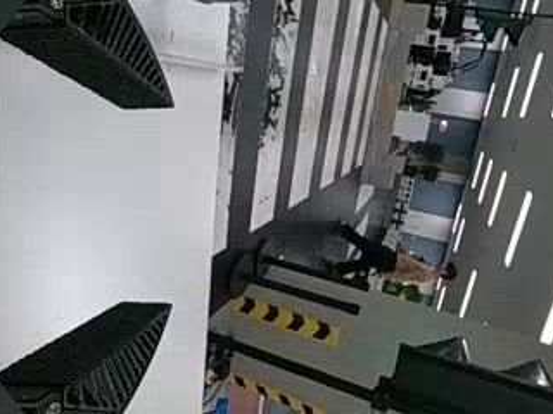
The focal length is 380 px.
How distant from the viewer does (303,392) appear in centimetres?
267.1

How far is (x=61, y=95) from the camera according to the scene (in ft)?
1.279

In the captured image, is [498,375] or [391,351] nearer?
[498,375]

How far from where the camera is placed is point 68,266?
447 millimetres

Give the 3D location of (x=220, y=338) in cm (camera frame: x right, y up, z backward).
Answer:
(-27.3, -65.3, -187.6)

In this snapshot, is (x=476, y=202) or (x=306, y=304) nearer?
(x=306, y=304)

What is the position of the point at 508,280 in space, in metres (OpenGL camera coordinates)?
(3.596, -1.141, -5.511)

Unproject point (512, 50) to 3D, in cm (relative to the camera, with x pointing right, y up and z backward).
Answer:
(660.7, 439.7, -991.8)

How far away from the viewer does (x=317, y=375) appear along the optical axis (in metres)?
1.691

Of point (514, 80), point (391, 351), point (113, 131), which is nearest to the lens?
point (113, 131)

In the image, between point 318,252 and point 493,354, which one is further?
point 318,252

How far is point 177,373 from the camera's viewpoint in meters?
0.722

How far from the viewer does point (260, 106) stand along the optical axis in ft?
7.981

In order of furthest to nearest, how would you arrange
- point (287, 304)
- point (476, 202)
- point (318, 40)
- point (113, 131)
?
1. point (476, 202)
2. point (318, 40)
3. point (287, 304)
4. point (113, 131)

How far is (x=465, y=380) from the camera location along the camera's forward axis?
153.6 cm

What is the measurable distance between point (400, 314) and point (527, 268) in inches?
121.53

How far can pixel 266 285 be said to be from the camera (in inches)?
101.84

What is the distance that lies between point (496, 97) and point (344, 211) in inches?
327.91

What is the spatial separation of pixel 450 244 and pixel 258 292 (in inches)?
484.28

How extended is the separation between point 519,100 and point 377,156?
3774mm

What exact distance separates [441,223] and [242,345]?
1312.6 centimetres

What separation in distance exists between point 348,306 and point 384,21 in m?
4.503

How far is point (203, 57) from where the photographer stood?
580 millimetres
